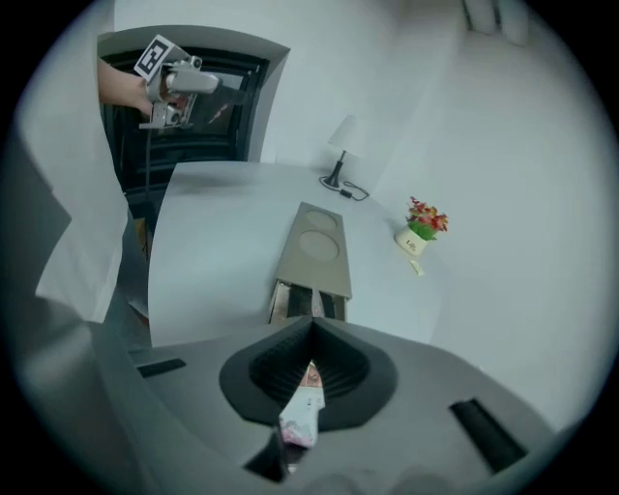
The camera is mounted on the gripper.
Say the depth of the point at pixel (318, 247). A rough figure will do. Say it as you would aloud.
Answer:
twenty-six centimetres
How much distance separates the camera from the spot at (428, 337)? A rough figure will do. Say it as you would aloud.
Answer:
twenty-five centimetres
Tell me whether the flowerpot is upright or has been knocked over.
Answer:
The flowerpot is upright.
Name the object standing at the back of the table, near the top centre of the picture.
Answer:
A table lamp
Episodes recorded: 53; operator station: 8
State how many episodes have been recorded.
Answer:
53 episodes have been recorded.
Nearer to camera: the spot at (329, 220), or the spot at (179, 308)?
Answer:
the spot at (179, 308)
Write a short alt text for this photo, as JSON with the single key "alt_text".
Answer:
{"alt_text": "Fisheye view from a gripper over a white table with a lamp, a potted plant and a long grey-beige case."}
